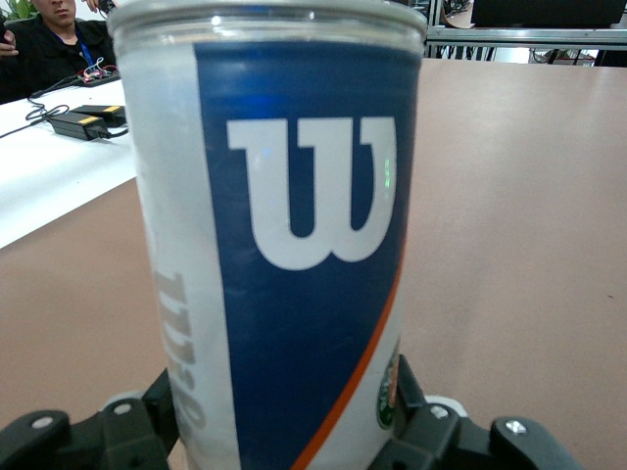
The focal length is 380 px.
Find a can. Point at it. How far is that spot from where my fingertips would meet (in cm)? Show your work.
Where the fingertips would meet: at (292, 382), depth ~ 16.4 cm
Can: at (270, 108), depth ~ 6.7 cm
Ahead = object depth - fingertip depth = 6.7 - 16.4 = -9.7 cm
Right of the fingertips ~ 0.2 cm
Down from the fingertips ~ -8.5 cm
Distance = sqrt(ahead**2 + right**2 + down**2) = sqrt((-9.7)**2 + 0.2**2 + (-8.5)**2) = 12.9 cm
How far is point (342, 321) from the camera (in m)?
0.084
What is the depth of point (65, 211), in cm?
47.1
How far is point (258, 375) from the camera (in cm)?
8.4
